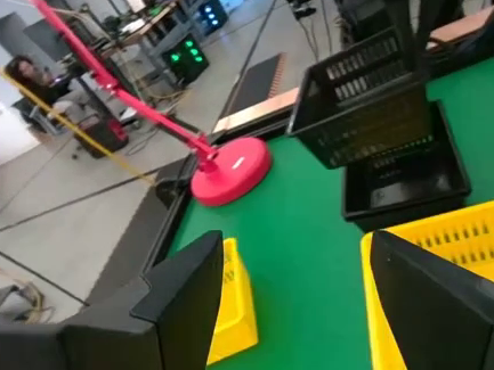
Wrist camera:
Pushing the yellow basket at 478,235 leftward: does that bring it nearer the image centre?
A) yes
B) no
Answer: A) yes
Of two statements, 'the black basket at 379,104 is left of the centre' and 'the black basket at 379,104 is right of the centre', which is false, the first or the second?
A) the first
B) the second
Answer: A) the first
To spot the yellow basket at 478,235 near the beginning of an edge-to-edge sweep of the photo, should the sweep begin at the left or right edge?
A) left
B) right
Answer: B) right
